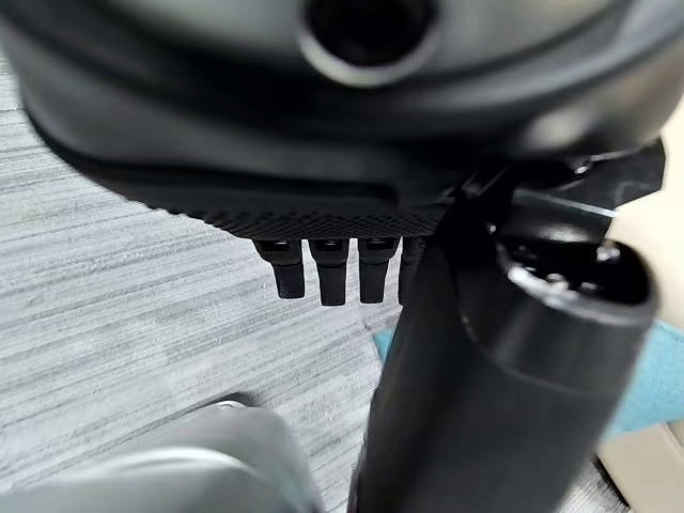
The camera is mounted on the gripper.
Input: Which of the point at (35,154) or the point at (399,407) is the shorter distance from the camera?
1) the point at (399,407)
2) the point at (35,154)
Output: 1
Input: what is distance between the point at (387,377) and the point at (399,407)
Output: 0.9 cm
Input: What's the camera depth reading for the point at (350,472)?
1) 27.6 cm
2) 13.5 cm
3) 56.3 cm
4) 115.1 cm
Output: 3
